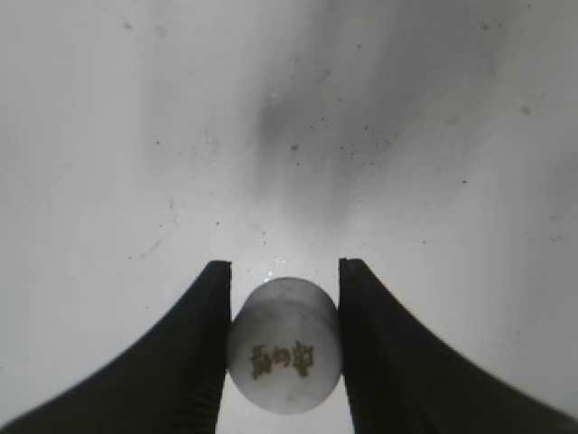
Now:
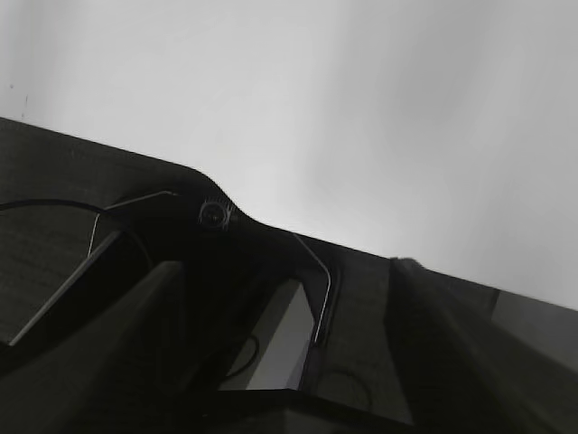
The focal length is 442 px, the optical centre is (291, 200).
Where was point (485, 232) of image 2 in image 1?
out of view
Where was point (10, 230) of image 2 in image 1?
out of view
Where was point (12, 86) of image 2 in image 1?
out of view
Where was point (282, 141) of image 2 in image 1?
out of view
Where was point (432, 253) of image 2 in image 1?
out of view
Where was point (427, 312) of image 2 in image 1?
on the gripper
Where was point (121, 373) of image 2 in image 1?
on the gripper
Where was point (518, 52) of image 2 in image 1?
out of view
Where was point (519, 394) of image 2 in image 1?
on the gripper
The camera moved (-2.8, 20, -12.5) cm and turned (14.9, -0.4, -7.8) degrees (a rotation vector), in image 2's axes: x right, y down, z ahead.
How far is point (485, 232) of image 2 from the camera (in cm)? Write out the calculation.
In image 1: out of view, so can't triangulate
Estimated depth ≈ 27.8 cm
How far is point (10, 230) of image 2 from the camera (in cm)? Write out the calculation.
In image 1: out of view, so can't triangulate
Estimated depth ≈ 119.6 cm
